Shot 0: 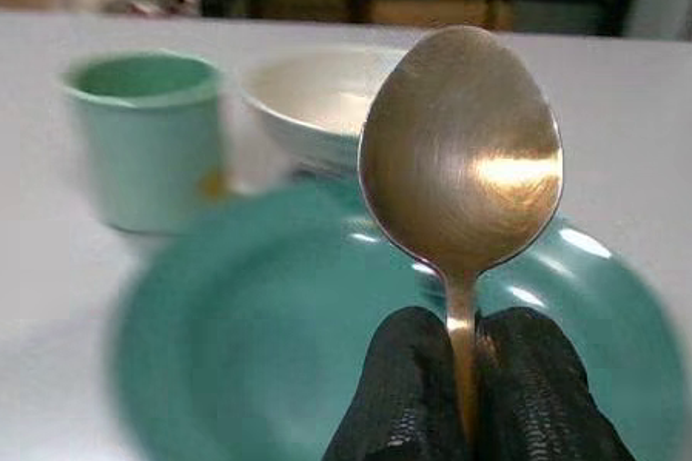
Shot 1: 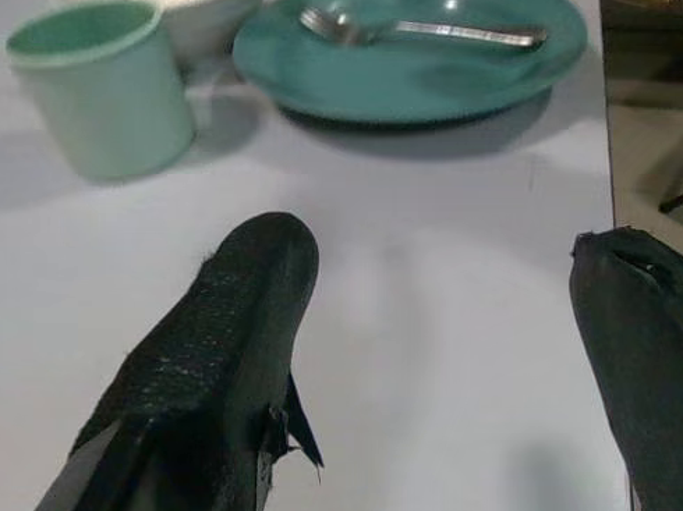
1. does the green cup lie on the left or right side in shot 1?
Left
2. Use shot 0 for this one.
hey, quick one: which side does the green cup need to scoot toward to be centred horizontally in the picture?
Right
